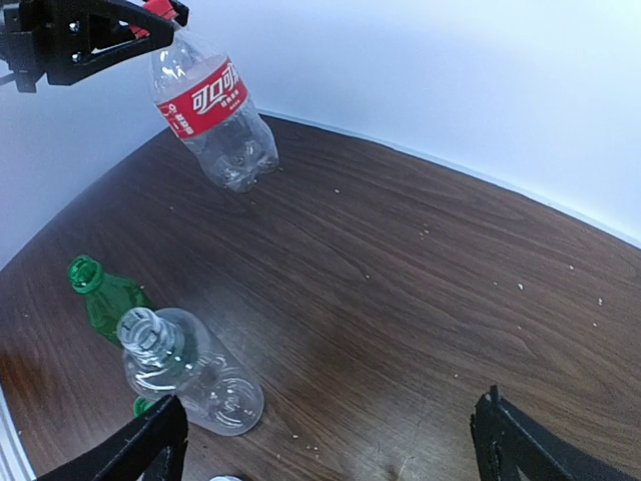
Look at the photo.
Q1. Work out how far the gripper fingertips are from the bottle at (174, 356).
A1. 12.8 cm

